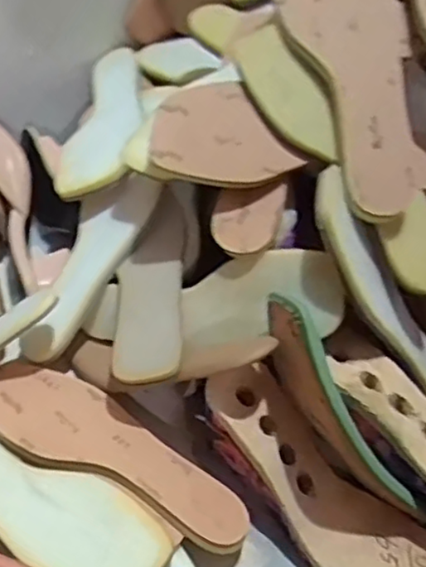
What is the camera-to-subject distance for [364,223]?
52.7cm

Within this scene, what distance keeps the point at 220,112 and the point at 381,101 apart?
0.398ft

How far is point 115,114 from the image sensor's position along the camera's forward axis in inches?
27.32

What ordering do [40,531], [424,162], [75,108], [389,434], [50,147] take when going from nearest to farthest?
1. [40,531]
2. [389,434]
3. [424,162]
4. [50,147]
5. [75,108]

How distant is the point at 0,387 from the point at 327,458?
0.279 meters

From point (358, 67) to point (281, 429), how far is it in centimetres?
28.5

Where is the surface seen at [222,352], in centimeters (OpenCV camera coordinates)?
(0.7, 5.4, 51.1)

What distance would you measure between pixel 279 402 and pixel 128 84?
0.384 m

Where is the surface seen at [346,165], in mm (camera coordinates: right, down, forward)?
(100, -87, 529)

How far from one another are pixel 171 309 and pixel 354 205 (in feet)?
0.536

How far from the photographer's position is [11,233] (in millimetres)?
638

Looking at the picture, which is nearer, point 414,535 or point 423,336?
point 414,535

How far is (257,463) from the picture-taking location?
1.660 ft

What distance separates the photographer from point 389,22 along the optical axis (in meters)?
0.565

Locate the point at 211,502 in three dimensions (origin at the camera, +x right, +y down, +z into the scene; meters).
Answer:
(-0.001, 0.171, 0.502)

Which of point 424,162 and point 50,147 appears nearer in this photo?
point 424,162

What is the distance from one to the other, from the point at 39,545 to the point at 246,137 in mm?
349

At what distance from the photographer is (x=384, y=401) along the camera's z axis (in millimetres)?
518

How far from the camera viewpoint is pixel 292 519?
507 mm

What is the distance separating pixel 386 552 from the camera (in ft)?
1.715

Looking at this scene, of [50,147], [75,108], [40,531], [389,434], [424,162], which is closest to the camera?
[40,531]

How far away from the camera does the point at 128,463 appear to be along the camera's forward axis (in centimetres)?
50.7
